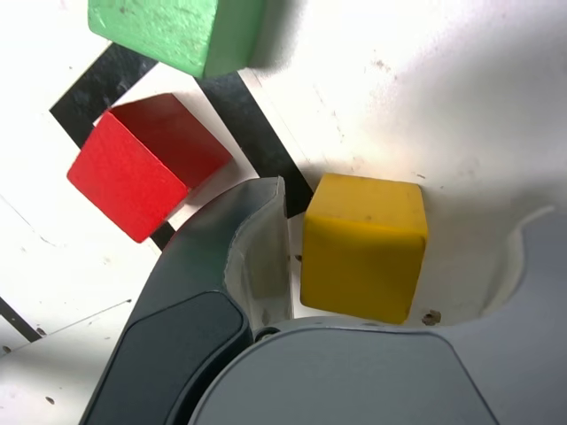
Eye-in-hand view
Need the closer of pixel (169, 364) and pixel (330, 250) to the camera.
pixel (169, 364)
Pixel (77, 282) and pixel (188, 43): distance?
19.8 centimetres
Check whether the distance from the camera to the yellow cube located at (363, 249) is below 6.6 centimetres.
no
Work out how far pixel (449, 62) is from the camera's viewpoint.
11.9 centimetres
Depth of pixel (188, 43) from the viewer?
10.0 centimetres
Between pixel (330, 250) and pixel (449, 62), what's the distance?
7.7 centimetres
